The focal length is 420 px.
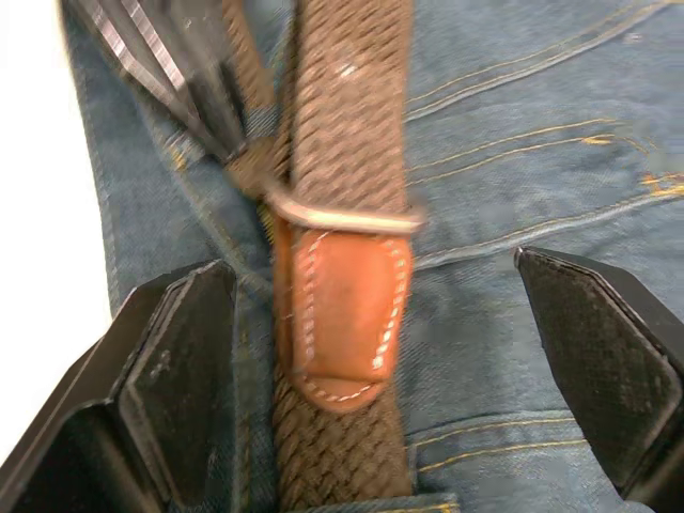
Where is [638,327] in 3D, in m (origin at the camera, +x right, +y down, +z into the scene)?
(0.045, 0.012, 0.063)

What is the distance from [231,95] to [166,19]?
0.096ft

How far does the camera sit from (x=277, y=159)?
119 mm

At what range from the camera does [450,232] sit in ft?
0.493

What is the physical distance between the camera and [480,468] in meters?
0.115

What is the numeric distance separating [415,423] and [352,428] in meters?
0.026

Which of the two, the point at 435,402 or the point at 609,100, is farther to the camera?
the point at 609,100

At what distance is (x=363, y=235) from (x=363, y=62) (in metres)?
0.054

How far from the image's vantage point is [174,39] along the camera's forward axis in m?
0.134

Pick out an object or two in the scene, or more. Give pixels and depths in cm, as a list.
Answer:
- buckle (344, 221): 10.3 cm

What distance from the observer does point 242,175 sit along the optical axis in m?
0.143

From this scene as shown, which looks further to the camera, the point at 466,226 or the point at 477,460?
the point at 466,226

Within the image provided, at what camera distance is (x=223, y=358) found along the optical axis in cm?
8.7

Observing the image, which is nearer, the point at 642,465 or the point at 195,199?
the point at 642,465

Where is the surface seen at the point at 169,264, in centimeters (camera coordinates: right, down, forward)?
(-5.4, 0.4, 13.3)

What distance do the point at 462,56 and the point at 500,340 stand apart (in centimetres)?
13.5

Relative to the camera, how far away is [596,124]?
0.599 ft

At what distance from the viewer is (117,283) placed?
130 mm
